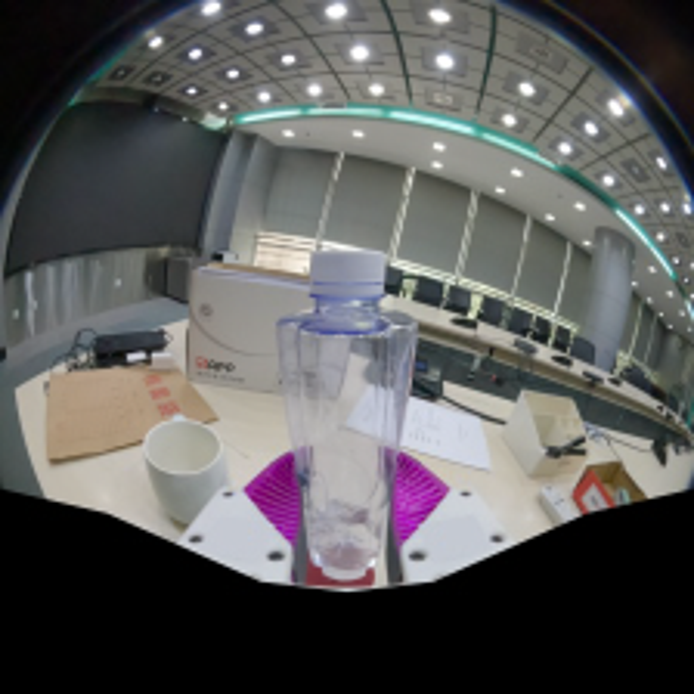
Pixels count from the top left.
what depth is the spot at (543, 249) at The depth is 4.51 m.
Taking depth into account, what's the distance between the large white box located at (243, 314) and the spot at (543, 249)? 6.39 m
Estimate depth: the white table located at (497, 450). Depth: 0.48 m.
